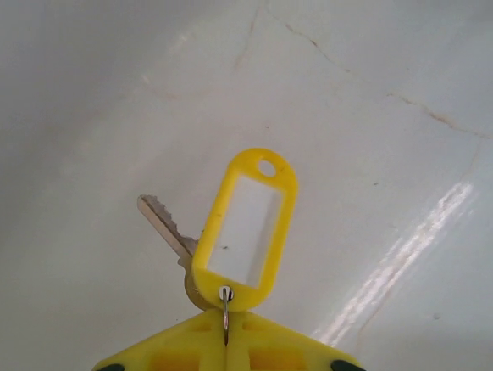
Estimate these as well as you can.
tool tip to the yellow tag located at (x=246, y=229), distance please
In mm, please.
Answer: 29 mm
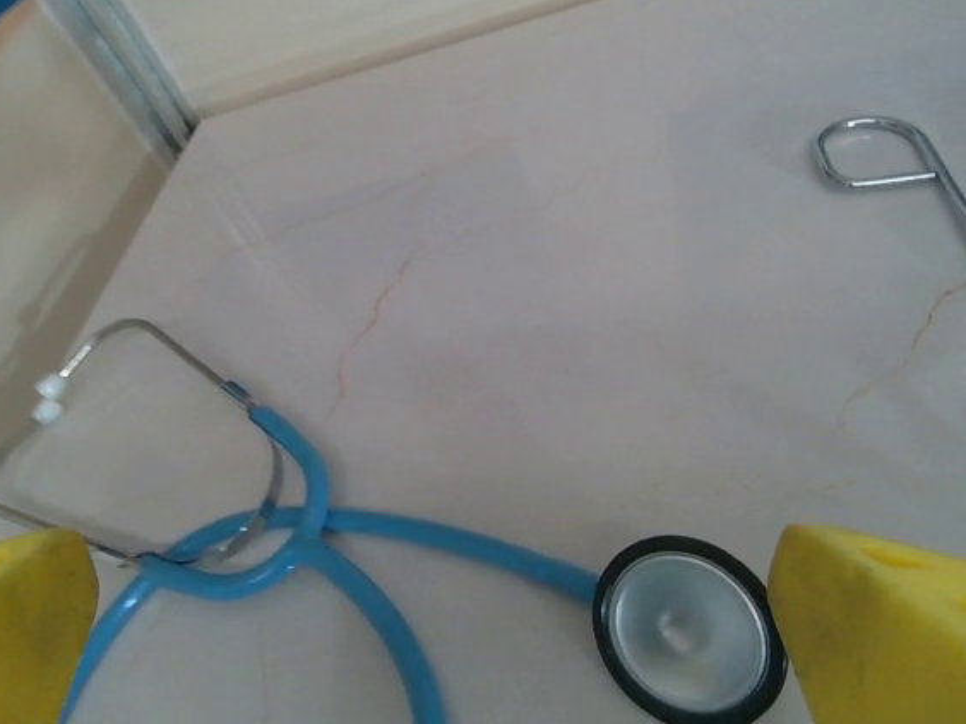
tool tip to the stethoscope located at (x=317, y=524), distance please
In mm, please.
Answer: 146 mm
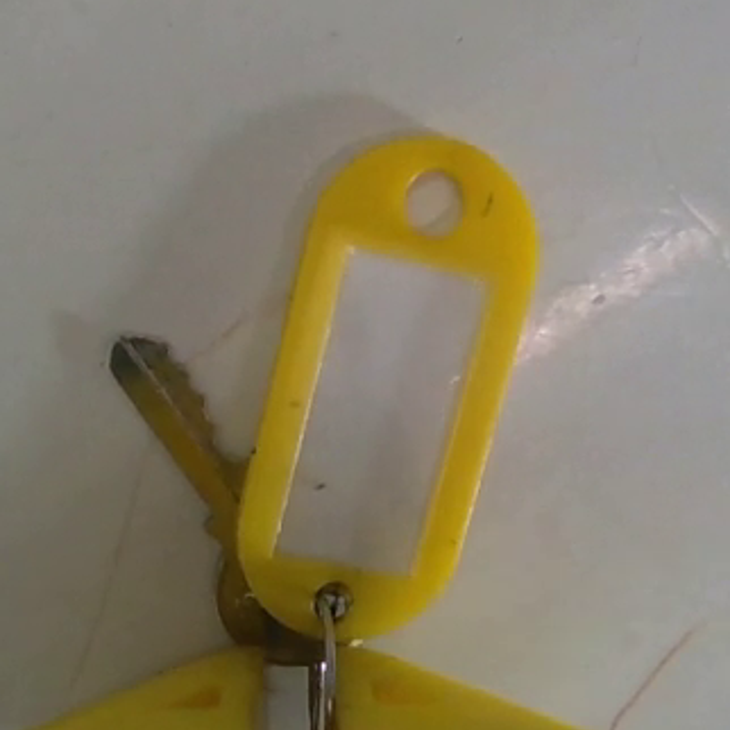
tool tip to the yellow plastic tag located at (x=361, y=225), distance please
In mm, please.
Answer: 49 mm
